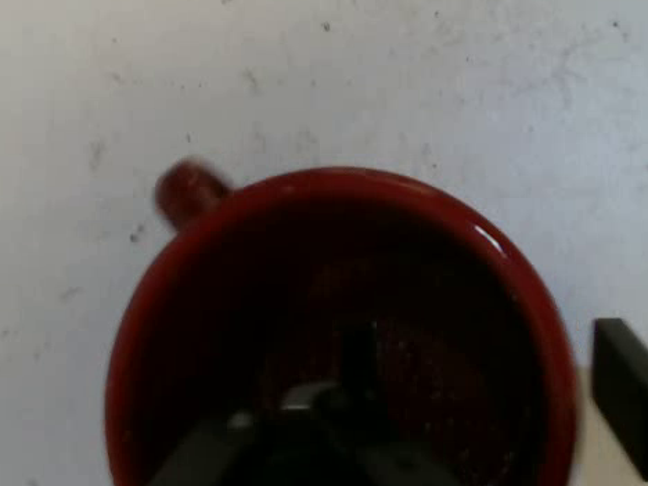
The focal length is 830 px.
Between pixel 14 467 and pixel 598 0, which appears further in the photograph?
pixel 14 467

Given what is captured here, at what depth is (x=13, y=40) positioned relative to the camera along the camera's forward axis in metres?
0.303

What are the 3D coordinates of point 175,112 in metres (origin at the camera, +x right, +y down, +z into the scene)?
(-0.050, -0.044, 0.284)

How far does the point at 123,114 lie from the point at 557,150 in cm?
14.5

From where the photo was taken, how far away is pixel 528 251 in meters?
0.250

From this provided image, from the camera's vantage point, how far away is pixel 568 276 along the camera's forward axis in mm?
246

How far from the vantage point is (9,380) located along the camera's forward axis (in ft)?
0.939

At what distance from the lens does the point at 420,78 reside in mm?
264

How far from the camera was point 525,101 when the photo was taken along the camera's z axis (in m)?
0.255

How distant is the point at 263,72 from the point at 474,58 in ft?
0.227

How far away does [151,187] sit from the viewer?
28.2 centimetres

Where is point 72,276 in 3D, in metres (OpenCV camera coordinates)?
(-0.085, 0.011, 0.285)

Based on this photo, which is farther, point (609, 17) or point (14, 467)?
point (14, 467)

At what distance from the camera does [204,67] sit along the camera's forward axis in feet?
0.930

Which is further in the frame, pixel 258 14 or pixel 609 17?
pixel 258 14

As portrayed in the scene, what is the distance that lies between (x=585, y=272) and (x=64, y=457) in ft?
0.574

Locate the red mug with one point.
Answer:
[414, 291]

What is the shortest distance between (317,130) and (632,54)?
98 millimetres
